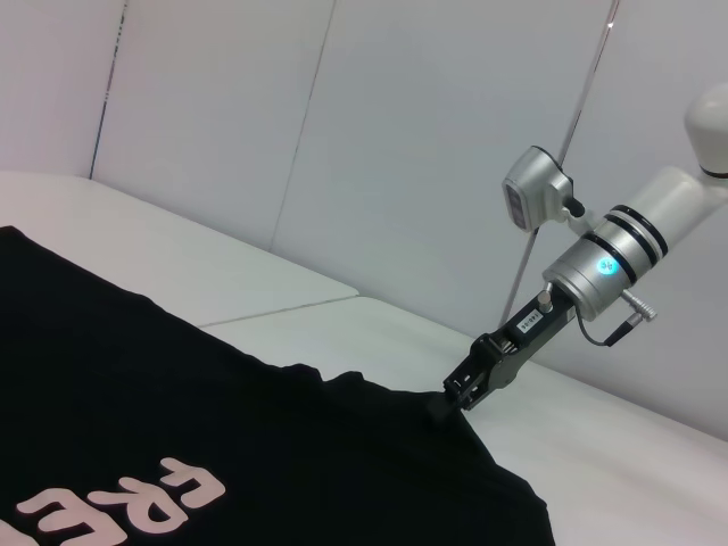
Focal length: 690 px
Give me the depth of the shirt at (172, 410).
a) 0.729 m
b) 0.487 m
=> b)
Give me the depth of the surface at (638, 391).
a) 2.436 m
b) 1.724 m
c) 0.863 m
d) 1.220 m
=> c)
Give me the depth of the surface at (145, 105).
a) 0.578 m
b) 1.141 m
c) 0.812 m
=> b)
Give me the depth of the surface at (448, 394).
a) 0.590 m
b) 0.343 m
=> a)
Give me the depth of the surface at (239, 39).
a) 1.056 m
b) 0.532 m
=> a)
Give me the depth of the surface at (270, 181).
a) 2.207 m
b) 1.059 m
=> b)
